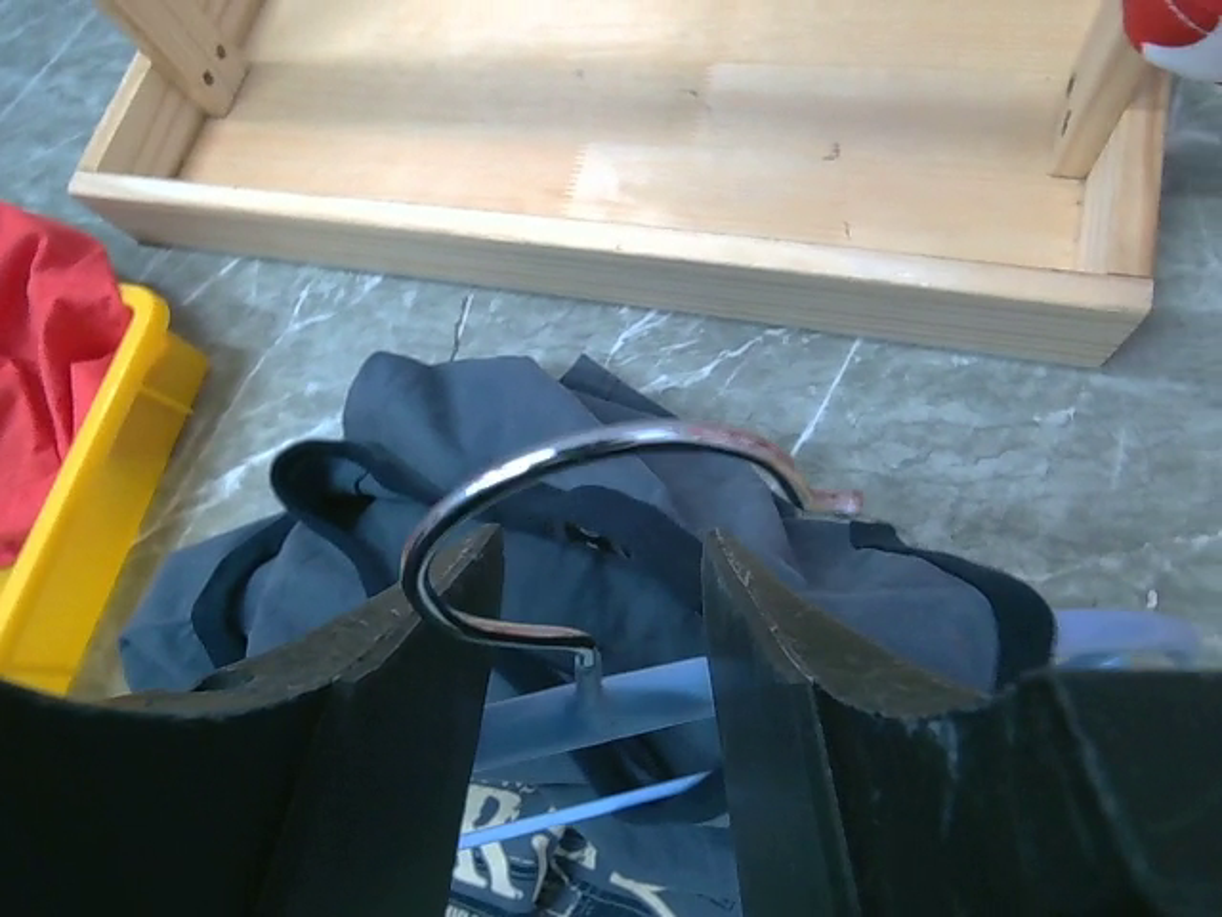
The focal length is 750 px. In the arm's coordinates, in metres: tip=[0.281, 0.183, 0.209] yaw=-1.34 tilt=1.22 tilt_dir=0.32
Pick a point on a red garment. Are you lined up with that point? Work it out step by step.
Red garment: at (65, 316)
Going straight down, the gripper lands at: (725, 642)
Offset right in the image ≈ -0.326 m
Offset up in the image ≈ 0.162 m
Image right, in the arm's axes = (cos(yaw), sin(yaw)) = (cos(-1.34), sin(-1.34)) = (0.229, -0.973)
Image up, in the arm's axes = (-sin(yaw), cos(yaw)) = (0.973, 0.229)
Move = offset right · image right + offset up · image up = -0.326 · (0.229, -0.973) + 0.162 · (0.973, 0.229) = (0.083, 0.354) m
Target = tip + move = (0.281, 0.183) + (0.083, 0.354) = (0.364, 0.537) m
Distance to move = √(0.083² + 0.354²) = 0.364 m
Lined up (within 0.02 m)? 0.364 ≥ 0.02, so no
